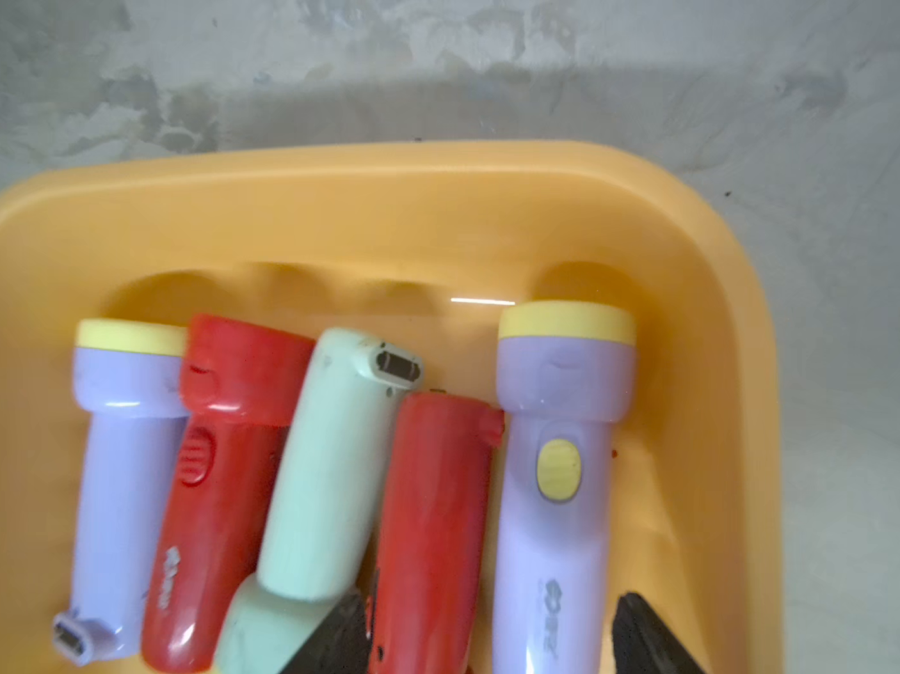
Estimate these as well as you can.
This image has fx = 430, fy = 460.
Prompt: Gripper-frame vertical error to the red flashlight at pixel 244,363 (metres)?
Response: 0.025 m up

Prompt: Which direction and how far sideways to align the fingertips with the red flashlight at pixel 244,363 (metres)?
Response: 0.087 m left

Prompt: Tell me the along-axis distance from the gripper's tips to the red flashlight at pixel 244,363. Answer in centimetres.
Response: 7.4 cm

